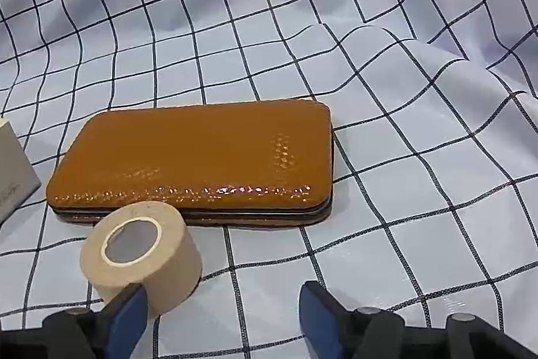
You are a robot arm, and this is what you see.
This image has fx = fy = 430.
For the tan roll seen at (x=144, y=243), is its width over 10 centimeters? No
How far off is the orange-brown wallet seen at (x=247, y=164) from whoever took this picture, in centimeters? 21.0 centimeters
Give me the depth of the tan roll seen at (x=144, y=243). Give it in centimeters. 18.6 centimeters
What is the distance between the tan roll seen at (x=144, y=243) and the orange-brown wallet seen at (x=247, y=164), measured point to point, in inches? 2.5 inches
